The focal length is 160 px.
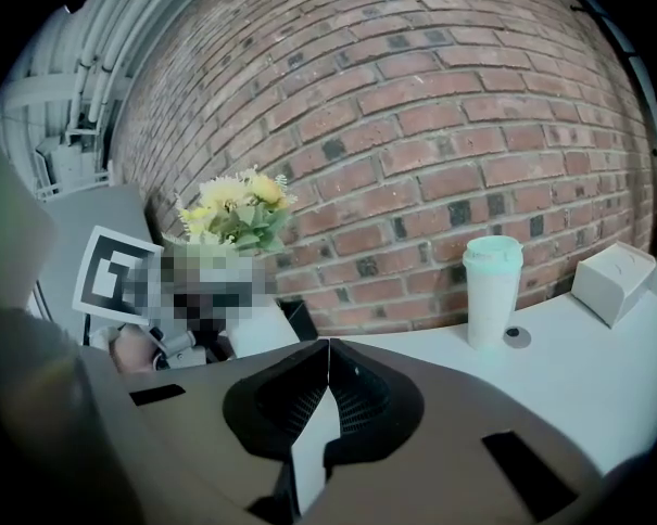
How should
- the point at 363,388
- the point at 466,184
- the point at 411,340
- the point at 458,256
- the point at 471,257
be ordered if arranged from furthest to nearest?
the point at 411,340, the point at 458,256, the point at 466,184, the point at 471,257, the point at 363,388

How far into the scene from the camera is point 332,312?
0.393 meters

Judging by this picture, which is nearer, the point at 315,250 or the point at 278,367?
the point at 278,367

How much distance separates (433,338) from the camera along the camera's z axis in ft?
0.940

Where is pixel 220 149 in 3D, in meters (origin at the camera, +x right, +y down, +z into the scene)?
(-0.270, -0.287, 0.319)

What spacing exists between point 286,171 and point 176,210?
0.491 meters

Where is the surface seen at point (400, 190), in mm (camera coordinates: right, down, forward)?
(123, -124, 255)

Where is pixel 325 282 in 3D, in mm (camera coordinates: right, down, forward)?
(-7, 45, 367)

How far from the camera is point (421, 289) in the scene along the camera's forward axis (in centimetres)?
30.4

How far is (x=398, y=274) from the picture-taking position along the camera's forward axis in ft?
1.019

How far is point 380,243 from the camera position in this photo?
11.77 inches

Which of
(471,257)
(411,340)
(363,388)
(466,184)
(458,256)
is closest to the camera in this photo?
(363,388)

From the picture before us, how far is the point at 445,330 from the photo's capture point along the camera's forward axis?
0.954 feet

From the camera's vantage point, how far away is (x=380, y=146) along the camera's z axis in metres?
0.238

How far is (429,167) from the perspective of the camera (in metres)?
0.226

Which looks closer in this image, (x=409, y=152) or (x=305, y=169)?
(x=409, y=152)

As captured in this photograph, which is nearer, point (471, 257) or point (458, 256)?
point (471, 257)

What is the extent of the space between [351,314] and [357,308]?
2.4 cm

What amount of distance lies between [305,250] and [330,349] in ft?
0.893

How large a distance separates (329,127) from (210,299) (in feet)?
1.056

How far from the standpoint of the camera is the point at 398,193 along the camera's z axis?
0.848ft

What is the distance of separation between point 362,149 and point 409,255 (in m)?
0.210

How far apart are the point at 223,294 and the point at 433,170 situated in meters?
0.343
